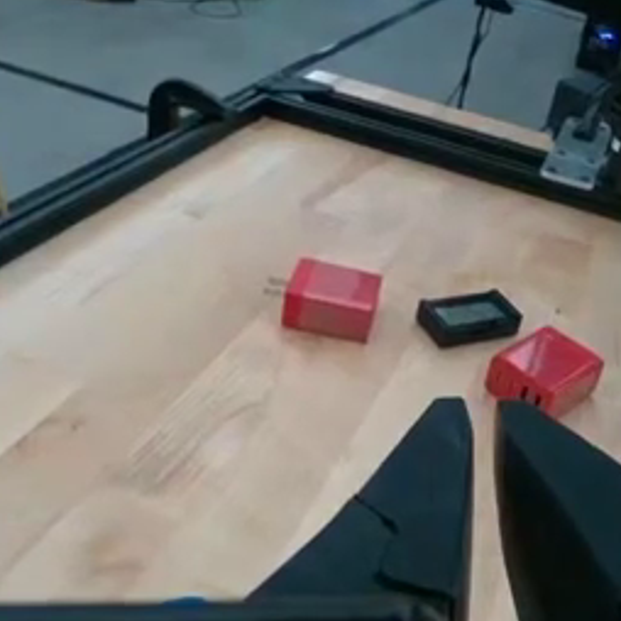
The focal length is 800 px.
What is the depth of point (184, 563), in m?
0.339
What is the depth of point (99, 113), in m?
2.837
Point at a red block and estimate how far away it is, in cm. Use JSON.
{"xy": [331, 294], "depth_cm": 49.1}
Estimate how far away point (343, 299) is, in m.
0.488
